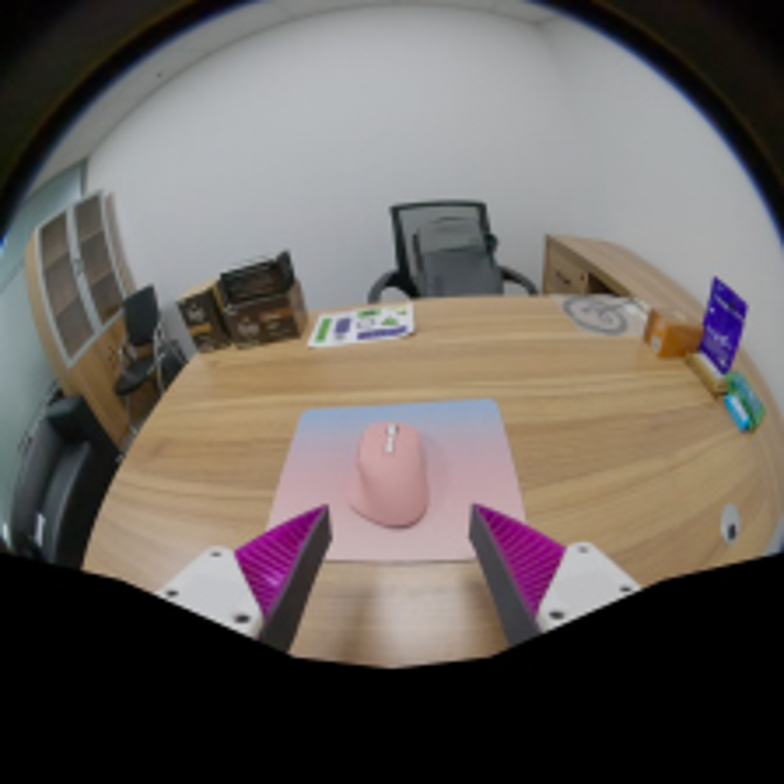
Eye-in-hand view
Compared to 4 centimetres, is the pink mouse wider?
Yes.
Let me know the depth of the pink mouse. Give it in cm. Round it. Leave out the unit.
27
